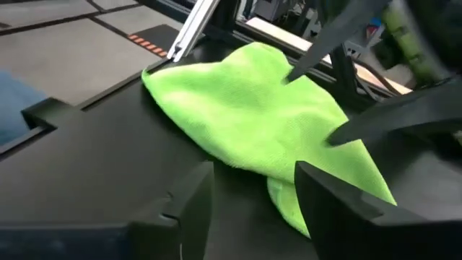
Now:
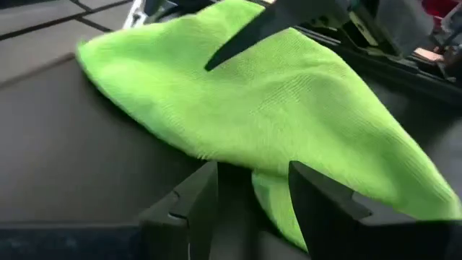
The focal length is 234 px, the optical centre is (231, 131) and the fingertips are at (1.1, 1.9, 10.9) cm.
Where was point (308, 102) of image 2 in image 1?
[309, 133]
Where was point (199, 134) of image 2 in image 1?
[235, 150]
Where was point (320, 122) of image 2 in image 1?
[316, 148]
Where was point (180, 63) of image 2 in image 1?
[220, 96]
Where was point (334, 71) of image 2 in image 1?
[328, 110]
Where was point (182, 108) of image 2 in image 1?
[223, 131]
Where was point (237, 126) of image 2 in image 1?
[258, 148]
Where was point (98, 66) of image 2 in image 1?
[161, 94]
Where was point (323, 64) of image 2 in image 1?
[321, 103]
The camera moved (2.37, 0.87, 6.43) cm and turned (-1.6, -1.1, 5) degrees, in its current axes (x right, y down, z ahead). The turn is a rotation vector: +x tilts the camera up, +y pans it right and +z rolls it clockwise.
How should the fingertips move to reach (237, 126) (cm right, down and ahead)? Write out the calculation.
Same point in image 1: (258, 148)
Lens distortion: small
Corrected for the turn = (258, 148) rotated by (1.6, 1.1, -5) degrees = (264, 139)
Shift in x = 264 − 237 = 27 px
Pixels from centre = 264 − 231 = 33 px
Depth = (focal length × move right − pixels from centre × move ahead) ÷ shift = (234 × 2.37 − 33 × 6.43) ÷ 27 = (554.58 − 212.19) ÷ 27 = 342.39 ÷ 27 = 12.7 cm
Right of the camera = (x − centre x) × depth ÷ focal length = (237 − 231) × 12.7 ÷ 234 = 0.3 cm
Down from the camera = (y − centre y) × depth ÷ focal length = (126 − 131) × 12.7 ÷ 234 = -0.3 cm
Offset = (right, down, depth) − fingertips = (0.3, -0.3, 12.7) − (1.1, 1.9, 10.9) = (-0.8, -2.2, 1.8) cm
If I closed now, would that point be between the fingertips? no
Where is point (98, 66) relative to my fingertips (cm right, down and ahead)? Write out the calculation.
Same point in image 1: (161, 94)
Lens distortion: small
Corrected for the turn = (161, 94) rotated by (1.6, 1.1, -5) degrees = (162, 94)
Shift in x = 162 − 98 = 64 px
Pixels from centre = 162 − 231 = -69 px
Depth = (focal length × move right − pixels from centre × move ahead) ÷ shift = (234 × 2.37 − (-69) × 6.43) ÷ 64 = (554.58 − (-443.67)) ÷ 64 = 998.25 ÷ 64 = 15.6 cm
Right of the camera = (x − centre x) × depth ÷ focal length = (98 − 231) × 15.6 ÷ 234 = -8.9 cm
Down from the camera = (y − centre y) × depth ÷ focal length = (66 − 131) × 15.6 ÷ 234 = -4.3 cm
Offset = (right, down, depth) − fingertips = (-8.9, -4.3, 15.6) − (1.1, 1.9, 10.9) = (-10.0, -6.2, 4.7) cm
If I closed now, would that point be between the fingertips? no
